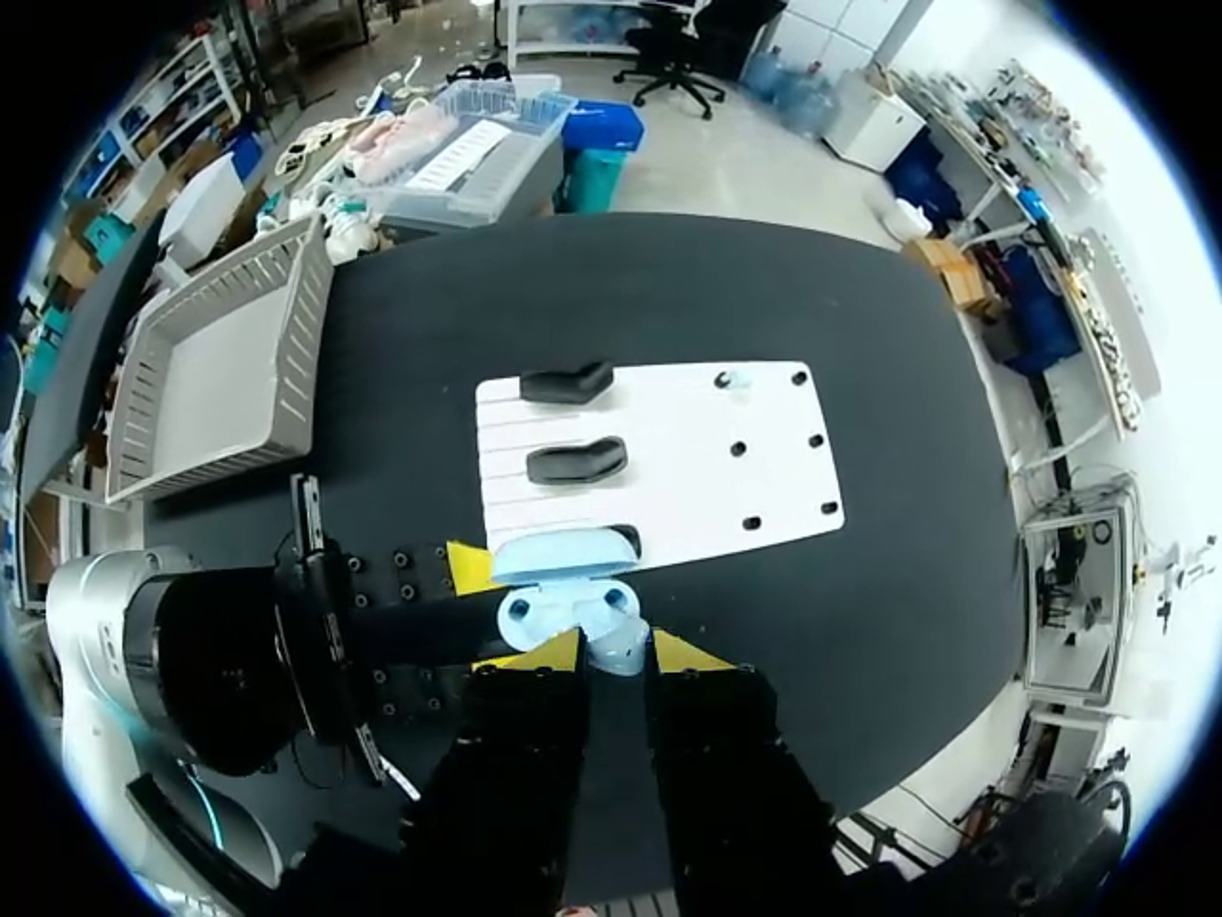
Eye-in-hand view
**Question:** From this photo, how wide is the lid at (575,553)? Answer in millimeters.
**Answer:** About 15 mm

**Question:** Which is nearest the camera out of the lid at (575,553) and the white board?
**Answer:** The lid

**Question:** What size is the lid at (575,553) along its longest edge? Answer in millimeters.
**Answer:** About 45 mm

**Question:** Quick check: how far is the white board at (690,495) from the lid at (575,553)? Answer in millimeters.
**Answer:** About 193 mm

